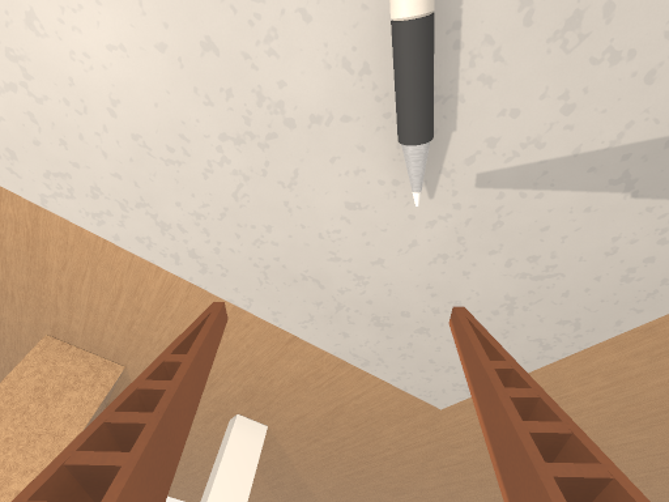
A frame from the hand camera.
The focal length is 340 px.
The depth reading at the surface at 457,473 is 2144mm.
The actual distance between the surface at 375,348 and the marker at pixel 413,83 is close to 216mm.
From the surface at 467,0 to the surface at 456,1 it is 4mm.
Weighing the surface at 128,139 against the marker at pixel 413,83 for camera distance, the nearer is the marker at pixel 413,83.
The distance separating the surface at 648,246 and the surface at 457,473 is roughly 2484mm.
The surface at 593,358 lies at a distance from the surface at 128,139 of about 1607mm.
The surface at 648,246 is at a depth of 196mm.
